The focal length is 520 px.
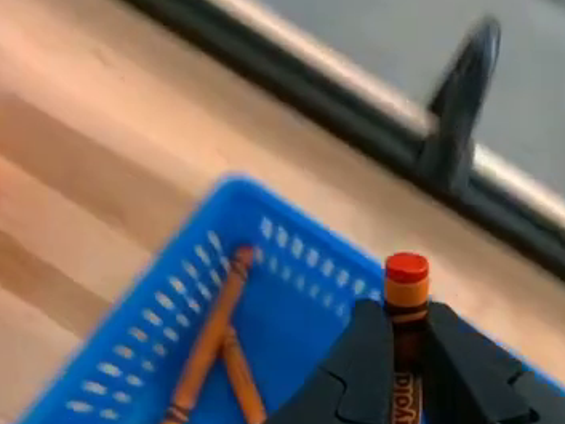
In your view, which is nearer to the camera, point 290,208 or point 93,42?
point 290,208

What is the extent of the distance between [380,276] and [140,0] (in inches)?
7.53

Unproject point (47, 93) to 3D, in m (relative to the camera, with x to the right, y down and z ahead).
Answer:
(-0.108, -0.055, 0.263)

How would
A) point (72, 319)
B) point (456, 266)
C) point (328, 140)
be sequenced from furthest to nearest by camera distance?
1. point (328, 140)
2. point (456, 266)
3. point (72, 319)

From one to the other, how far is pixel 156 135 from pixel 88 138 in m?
0.029

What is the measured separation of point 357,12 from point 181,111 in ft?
4.255

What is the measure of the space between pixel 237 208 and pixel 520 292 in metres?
0.150

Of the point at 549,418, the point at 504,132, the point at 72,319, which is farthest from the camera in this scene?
the point at 504,132

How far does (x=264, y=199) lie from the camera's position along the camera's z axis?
189mm

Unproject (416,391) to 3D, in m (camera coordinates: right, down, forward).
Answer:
(0.025, 0.034, 0.093)

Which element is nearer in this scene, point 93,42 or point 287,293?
point 287,293

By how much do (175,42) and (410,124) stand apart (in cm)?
12.7

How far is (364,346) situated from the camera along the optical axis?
0.080 metres

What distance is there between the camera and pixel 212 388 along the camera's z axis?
0.219 metres

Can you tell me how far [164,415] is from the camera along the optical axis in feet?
0.696

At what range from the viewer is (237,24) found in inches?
10.62

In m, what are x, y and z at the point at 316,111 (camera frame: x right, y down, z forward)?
(0.018, -0.050, 0.263)

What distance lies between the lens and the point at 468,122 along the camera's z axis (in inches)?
9.02

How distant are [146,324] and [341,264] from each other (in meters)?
0.071

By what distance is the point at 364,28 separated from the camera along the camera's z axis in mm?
1419

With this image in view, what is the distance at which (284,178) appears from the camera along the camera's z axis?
258 millimetres

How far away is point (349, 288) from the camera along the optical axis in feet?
0.664

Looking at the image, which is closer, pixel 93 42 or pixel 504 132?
pixel 93 42
